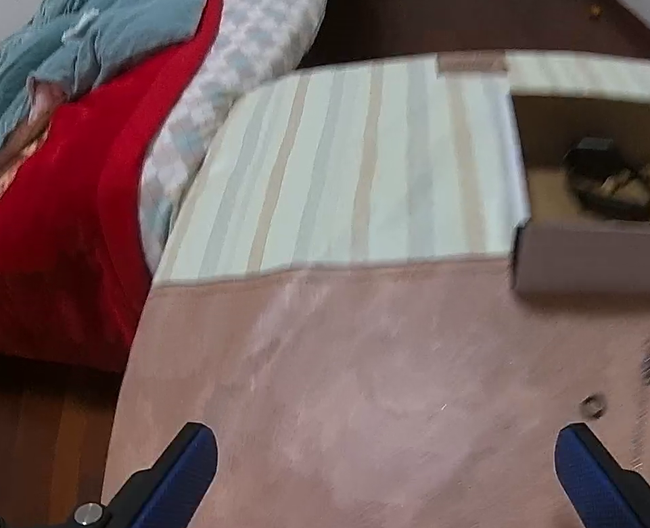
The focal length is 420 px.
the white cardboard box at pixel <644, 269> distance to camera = 18 cm
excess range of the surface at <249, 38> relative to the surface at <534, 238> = 38 cm
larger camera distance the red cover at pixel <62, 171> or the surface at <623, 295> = The red cover at pixel <62, 171>
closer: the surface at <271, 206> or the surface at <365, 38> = The surface at <271, 206>
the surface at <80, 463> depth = 78 cm
